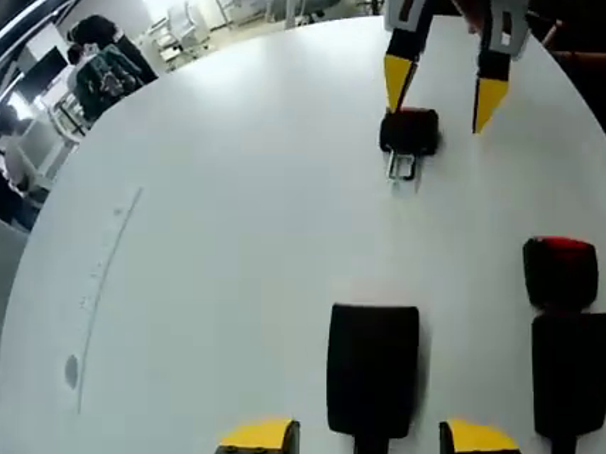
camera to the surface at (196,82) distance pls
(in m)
~0.508 m
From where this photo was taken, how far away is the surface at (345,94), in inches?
~12.7 in
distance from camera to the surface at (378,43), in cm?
~39.1 cm
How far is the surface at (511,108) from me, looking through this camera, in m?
~0.246 m
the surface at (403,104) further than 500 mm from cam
nope
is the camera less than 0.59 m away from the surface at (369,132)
yep
